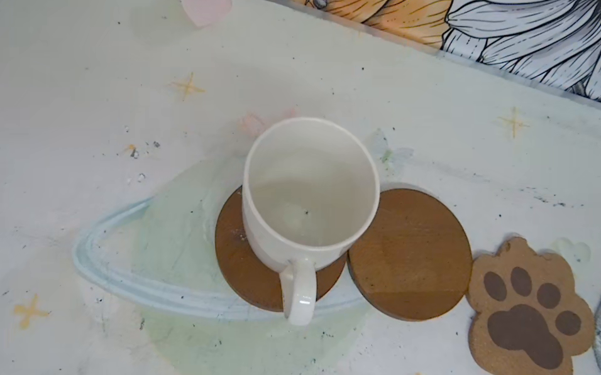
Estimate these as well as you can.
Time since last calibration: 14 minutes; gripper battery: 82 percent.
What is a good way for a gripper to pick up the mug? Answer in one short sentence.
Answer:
Grip it gently by the handle and keep it upright.
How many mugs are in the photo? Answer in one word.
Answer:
One
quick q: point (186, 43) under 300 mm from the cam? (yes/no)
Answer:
no
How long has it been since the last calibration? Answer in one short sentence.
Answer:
It has been 14 minutes since the last calibration.
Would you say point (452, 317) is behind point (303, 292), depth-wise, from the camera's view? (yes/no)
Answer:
yes
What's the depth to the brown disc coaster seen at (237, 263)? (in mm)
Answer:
329
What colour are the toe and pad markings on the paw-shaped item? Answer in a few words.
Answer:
Dark brown
